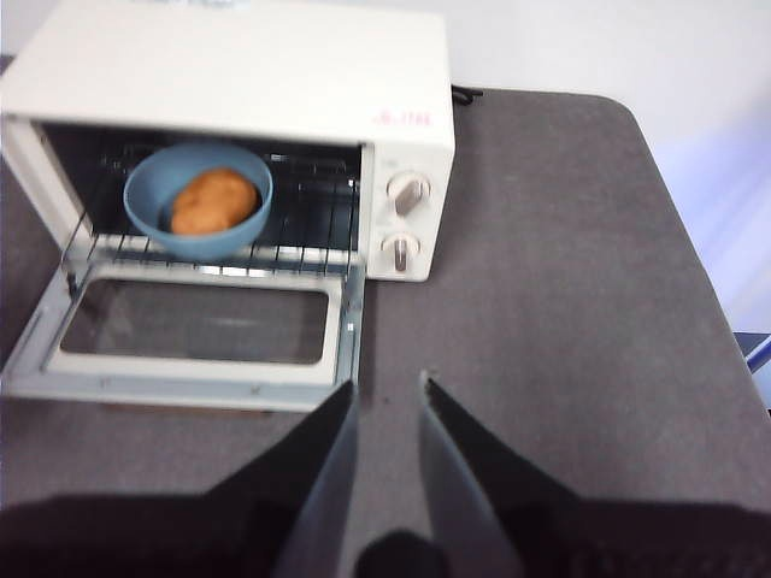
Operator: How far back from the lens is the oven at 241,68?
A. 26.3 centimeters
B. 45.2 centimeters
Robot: B. 45.2 centimeters
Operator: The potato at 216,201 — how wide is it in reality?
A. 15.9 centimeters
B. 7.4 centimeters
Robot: B. 7.4 centimeters
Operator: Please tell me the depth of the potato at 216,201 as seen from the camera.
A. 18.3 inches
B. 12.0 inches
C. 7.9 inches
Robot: A. 18.3 inches
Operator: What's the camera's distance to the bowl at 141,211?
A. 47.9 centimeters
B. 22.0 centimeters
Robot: A. 47.9 centimeters
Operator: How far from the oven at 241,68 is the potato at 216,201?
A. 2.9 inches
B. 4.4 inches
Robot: B. 4.4 inches
